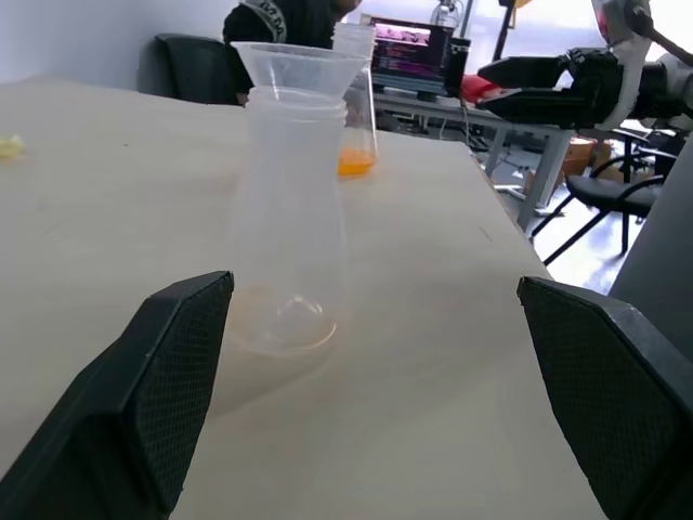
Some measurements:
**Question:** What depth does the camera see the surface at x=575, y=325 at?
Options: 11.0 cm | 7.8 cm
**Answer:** 7.8 cm

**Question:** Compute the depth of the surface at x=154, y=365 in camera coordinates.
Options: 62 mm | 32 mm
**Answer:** 62 mm

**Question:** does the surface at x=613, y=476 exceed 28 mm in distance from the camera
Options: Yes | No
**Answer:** Yes

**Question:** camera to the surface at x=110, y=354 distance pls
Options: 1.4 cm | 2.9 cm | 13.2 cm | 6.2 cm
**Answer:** 6.2 cm

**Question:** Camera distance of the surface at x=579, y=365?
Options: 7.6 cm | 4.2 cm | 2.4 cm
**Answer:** 7.6 cm

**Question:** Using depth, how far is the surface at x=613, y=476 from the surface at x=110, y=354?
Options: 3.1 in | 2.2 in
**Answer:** 3.1 in

